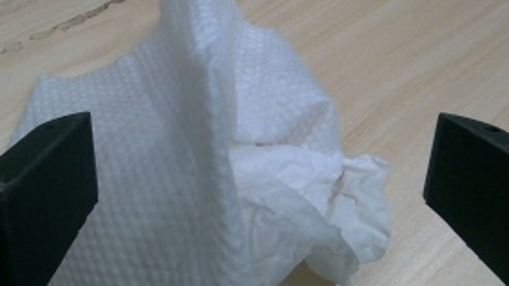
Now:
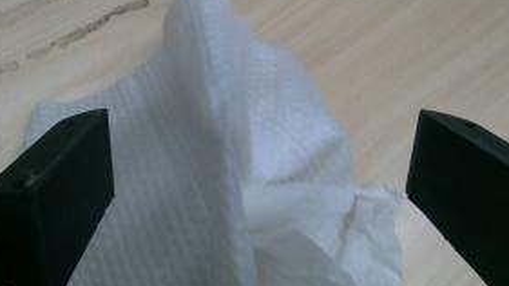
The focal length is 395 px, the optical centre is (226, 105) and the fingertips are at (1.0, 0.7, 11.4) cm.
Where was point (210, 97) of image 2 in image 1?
[201, 65]
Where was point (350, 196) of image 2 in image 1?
[338, 164]
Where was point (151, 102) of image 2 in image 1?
[146, 74]
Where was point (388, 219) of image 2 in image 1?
[375, 184]
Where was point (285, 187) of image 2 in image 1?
[272, 149]
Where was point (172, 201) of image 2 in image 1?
[165, 156]
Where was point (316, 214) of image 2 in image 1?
[304, 177]
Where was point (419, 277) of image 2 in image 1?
[408, 246]
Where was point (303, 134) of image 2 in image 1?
[288, 99]
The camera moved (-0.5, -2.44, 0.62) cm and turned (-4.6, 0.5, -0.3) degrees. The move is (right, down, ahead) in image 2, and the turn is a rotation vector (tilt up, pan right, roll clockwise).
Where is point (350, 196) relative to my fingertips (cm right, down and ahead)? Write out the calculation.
Same point in image 1: (338, 164)
Lens distortion: small
With the camera's turn undone = (338, 164) rotated by (4.6, -0.5, 0.3) degrees = (333, 132)
Disparity in y = 132 - 196 = -64 px
Pixels from centre = 132 - 105 = 27 px
Depth = (focal length · move down - pixels from centre · move ahead) / disparity = (395 · (-2.44) - 27 · 0.62) / (-64) = (-963.8 - 16.74) / (-64) = -980.54 / (-64) = 15.3 cm
Right of the camera = (x - centre x) · depth / focal length = (350 - 226) · 15.3 / 395 = 4.8 cm
Down from the camera = (y - centre y) · depth / focal length = (196 - 105) · 15.3 / 395 = 3.5 cm
Offset = (right, down, depth) - fingertips = (4.8, 3.5, 15.3) - (1.0, 0.7, 11.4) = (3.8, 2.8, 3.9) cm
Is that point where the fingertips would close? no
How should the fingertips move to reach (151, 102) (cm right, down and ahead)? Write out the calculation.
Same point in image 1: (146, 74)
Lens distortion: small
With the camera's turn undone = (146, 74) rotated by (4.6, -0.5, 0.3) degrees = (142, 41)
Disparity in y = 41 - 102 = -61 px
Pixels from centre = 41 - 105 = -64 px
Depth = (focal length · move down - pixels from centre · move ahead) / disparity = (395 · (-2.44) - (-64) · 0.62) / (-61) = (-963.8 - (-39.68)) / (-61) = -924.12 / (-61) = 15.1 cm
Right of the camera = (x - centre x) · depth / focal length = (151 - 226) · 15.1 / 395 = -2.9 cm
Down from the camera = (y - centre y) · depth / focal length = (102 - 105) · 15.1 / 395 = -0.1 cm
Offset = (right, down, depth) - fingertips = (-2.9, -0.1, 15.1) - (1.0, 0.7, 11.4) = (-3.9, -0.8, 3.7) cm
Is that point where the fingertips would close? no
